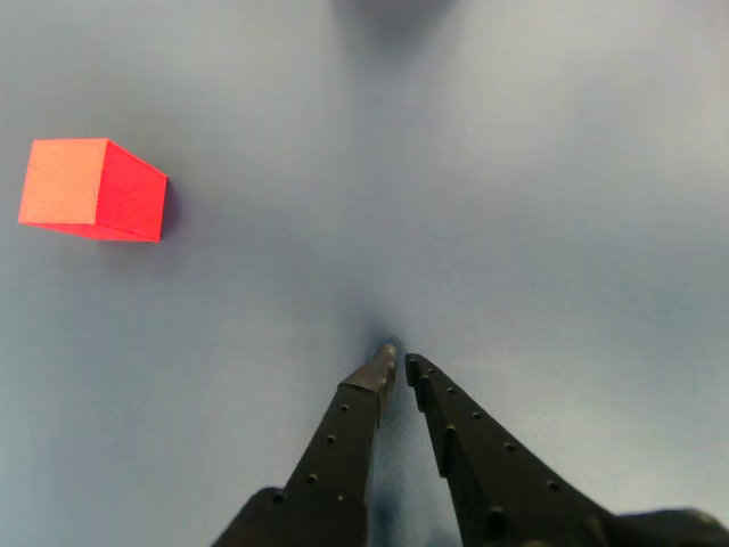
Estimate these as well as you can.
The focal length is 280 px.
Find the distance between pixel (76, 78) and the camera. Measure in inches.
The depth is 6.4in.
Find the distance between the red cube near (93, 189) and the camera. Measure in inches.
The depth is 4.6in.
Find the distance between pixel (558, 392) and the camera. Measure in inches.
The depth is 5.4in.
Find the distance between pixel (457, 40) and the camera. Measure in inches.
The depth is 6.2in.
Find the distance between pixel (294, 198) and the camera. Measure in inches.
The depth is 5.9in.
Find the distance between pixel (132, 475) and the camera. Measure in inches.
The depth is 5.5in.
